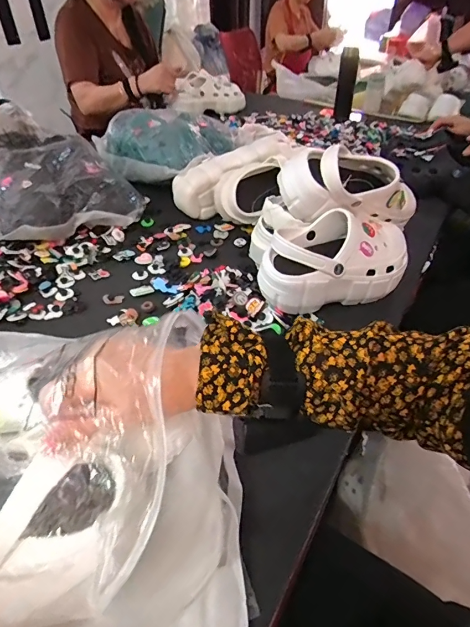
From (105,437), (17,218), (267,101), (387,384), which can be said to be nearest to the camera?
(105,437)

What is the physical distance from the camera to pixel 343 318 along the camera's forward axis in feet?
2.798

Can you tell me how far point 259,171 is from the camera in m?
0.728

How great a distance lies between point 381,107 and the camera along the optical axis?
1753mm

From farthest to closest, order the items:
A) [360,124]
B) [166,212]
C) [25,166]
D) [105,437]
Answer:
[360,124]
[166,212]
[25,166]
[105,437]

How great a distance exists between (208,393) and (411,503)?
63.6 cm

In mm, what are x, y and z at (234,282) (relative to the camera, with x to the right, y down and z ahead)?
(0, -48, 622)

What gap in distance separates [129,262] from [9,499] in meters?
0.499

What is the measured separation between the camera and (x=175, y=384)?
0.983 feet

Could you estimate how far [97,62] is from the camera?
60.72 inches

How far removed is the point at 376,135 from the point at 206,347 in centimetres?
126.8

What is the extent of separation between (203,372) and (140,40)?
1.833 metres

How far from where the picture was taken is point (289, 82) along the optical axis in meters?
2.153

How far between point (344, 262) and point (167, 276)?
0.293 meters

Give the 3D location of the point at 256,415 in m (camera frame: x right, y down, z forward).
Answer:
(0.018, 0.087, 0.339)

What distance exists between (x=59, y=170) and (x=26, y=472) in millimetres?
656

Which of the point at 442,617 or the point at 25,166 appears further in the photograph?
the point at 25,166

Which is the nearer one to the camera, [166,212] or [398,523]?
[398,523]

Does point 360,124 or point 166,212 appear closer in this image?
point 166,212

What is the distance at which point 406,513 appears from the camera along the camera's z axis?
28.92 inches

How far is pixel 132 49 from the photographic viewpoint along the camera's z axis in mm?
1652

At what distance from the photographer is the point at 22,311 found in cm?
59.8

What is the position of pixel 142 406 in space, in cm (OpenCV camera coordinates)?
(-5.8, 5.9, 25.4)
